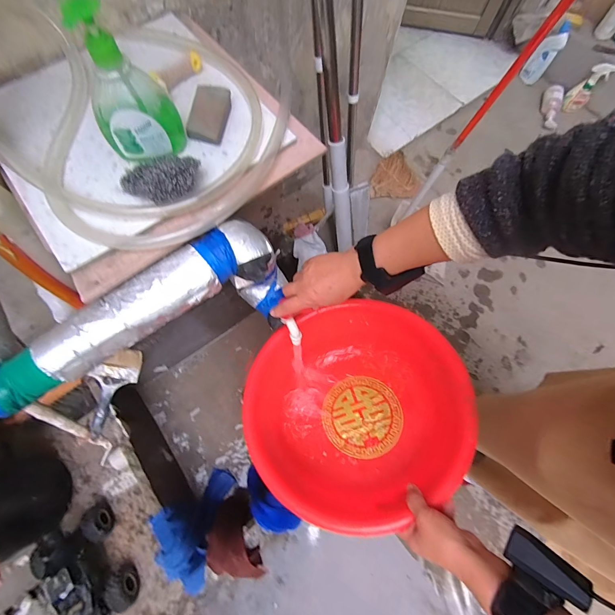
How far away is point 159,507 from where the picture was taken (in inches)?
22.86

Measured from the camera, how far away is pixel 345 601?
88.2 cm

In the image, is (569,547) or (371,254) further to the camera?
(569,547)

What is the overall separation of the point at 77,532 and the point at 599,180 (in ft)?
3.949

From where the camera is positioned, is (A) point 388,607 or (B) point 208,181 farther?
(A) point 388,607

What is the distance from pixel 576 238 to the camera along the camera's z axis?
0.835ft

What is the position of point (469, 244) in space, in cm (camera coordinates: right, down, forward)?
(16.7, -6.6, 33.6)

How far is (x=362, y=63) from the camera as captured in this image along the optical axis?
922mm

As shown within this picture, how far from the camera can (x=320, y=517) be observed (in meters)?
0.450

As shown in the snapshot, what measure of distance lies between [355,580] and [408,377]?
2.218ft

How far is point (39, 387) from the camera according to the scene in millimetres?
381

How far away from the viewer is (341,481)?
567 mm

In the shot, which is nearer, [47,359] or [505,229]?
[505,229]

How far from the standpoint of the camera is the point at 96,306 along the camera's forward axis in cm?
38.7

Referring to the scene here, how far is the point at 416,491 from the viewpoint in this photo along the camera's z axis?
43.7cm

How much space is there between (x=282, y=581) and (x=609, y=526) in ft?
2.522

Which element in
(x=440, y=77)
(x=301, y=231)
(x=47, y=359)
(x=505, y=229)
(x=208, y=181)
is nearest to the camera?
(x=505, y=229)

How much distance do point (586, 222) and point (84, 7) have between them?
474 millimetres

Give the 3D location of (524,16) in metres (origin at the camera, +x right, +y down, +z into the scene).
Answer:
(0.956, -1.290, 1.429)

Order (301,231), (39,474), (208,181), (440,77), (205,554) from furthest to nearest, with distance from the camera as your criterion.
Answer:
(440,77) → (39,474) → (301,231) → (205,554) → (208,181)

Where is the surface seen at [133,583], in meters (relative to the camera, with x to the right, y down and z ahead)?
(-0.452, 0.712, 0.811)

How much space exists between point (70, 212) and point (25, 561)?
1087 mm

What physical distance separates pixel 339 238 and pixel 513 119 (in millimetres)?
1337
